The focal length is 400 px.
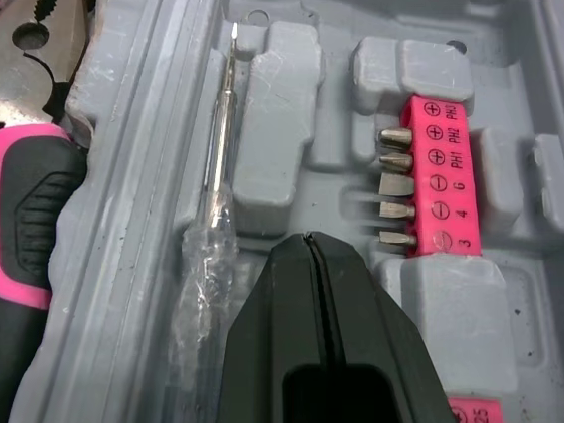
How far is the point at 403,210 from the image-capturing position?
10.0 centimetres

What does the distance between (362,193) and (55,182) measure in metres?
0.077

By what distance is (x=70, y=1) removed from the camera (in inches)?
4.40

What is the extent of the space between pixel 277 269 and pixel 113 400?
41 mm

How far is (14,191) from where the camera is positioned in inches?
3.41

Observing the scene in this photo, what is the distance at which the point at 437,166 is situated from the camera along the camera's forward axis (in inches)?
4.03

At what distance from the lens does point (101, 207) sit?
91 millimetres

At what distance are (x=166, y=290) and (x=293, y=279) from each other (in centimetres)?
2.9

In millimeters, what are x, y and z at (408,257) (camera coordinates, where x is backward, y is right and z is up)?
(-99, 32, -12)

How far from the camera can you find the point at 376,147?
111 millimetres

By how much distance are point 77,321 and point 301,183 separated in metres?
0.064

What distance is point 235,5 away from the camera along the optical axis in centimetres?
13.1

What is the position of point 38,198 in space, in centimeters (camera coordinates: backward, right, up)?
(-8.8, -5.6, 0.3)

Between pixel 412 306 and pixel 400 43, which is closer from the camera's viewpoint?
pixel 412 306

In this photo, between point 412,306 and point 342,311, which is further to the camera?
point 412,306

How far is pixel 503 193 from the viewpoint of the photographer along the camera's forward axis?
101mm
